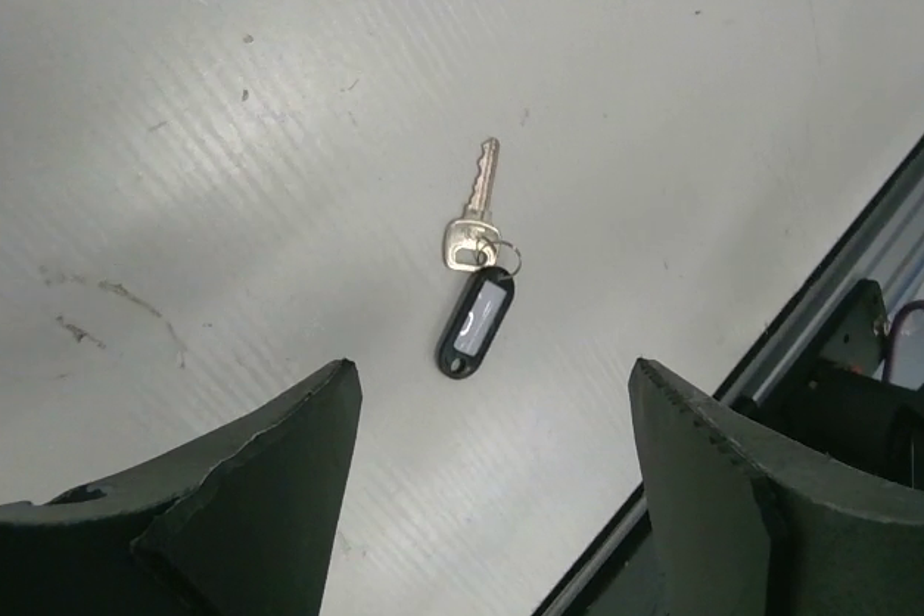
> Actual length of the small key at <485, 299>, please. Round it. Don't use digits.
Five centimetres.
